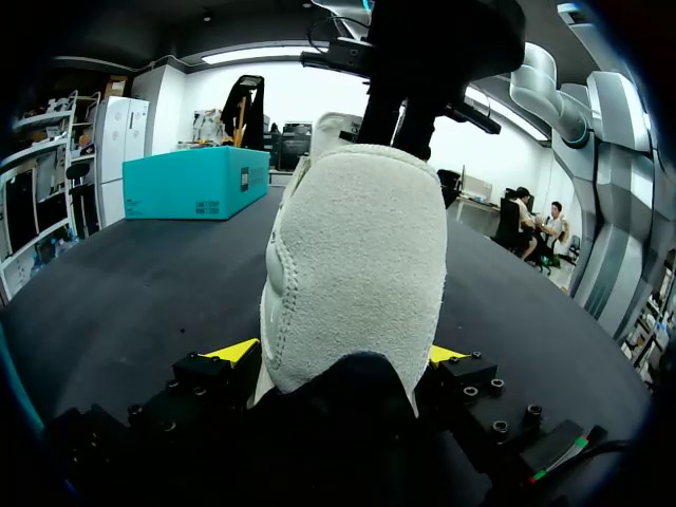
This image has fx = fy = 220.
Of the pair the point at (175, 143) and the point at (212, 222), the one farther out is the point at (175, 143).
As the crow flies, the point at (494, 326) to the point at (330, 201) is 8.3 inches.
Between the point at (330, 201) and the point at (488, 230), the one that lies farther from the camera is the point at (488, 230).
